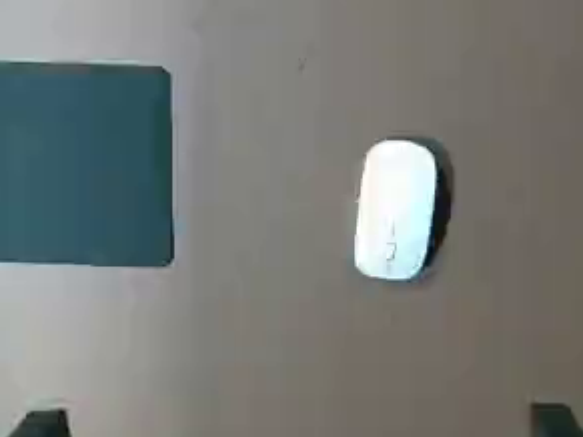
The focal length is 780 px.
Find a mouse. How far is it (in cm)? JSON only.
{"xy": [401, 169], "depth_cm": 60.5}
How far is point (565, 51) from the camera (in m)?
0.604
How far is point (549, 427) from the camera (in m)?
0.136
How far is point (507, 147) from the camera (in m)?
0.617
